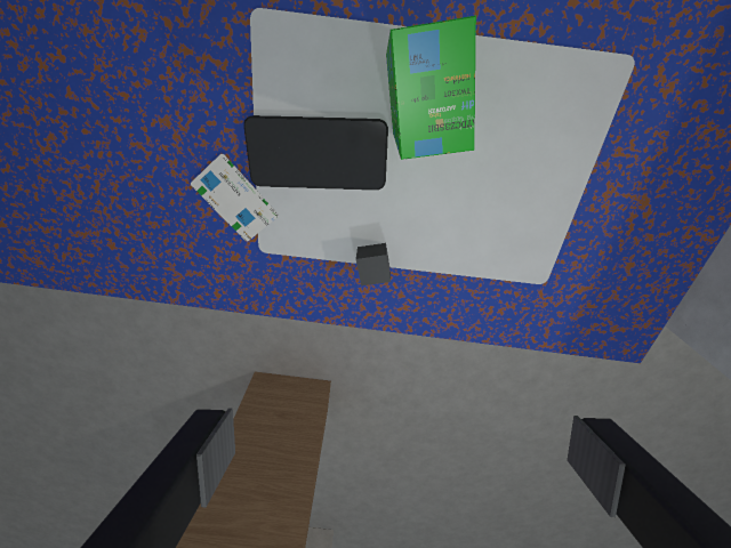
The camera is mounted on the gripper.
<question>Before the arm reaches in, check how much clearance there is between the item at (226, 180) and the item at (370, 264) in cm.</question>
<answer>9.7</answer>
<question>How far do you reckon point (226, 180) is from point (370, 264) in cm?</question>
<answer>18.1</answer>
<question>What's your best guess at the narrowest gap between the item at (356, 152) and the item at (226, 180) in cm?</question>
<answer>0.5</answer>
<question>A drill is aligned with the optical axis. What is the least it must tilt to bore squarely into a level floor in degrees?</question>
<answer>28</answer>
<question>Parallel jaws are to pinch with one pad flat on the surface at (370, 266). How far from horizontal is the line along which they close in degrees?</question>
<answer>90</answer>
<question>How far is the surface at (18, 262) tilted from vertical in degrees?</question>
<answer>90</answer>
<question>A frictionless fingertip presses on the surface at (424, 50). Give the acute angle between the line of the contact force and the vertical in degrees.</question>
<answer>0</answer>
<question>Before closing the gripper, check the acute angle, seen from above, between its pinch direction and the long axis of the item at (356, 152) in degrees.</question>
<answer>1</answer>
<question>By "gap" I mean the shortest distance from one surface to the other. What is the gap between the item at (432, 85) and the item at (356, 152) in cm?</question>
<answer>0.4</answer>
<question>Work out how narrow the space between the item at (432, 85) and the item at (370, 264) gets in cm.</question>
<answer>11.8</answer>
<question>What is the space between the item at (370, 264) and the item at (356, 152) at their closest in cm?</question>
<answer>6.4</answer>
